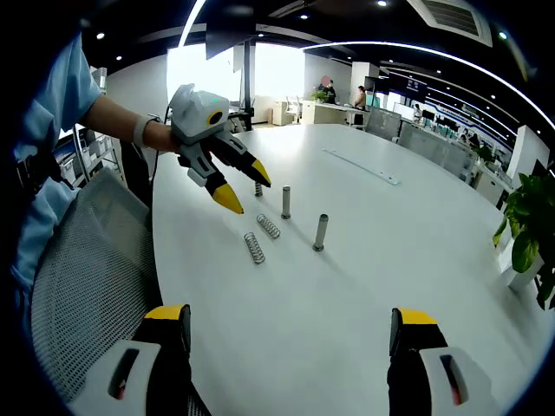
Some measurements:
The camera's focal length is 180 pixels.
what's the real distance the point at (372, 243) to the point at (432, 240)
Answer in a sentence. The distance is about 150 mm.
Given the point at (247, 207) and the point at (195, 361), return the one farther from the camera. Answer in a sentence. It's the point at (247, 207).
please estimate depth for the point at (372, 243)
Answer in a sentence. I'd estimate 279 mm.
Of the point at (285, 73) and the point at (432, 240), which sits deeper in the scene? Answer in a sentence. I'd go with the point at (285, 73).
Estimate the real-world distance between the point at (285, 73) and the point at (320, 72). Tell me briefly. Around 1102 mm.
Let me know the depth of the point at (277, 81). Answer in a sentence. It's 3809 mm away.
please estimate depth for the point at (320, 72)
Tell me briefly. Roughly 3964 mm.
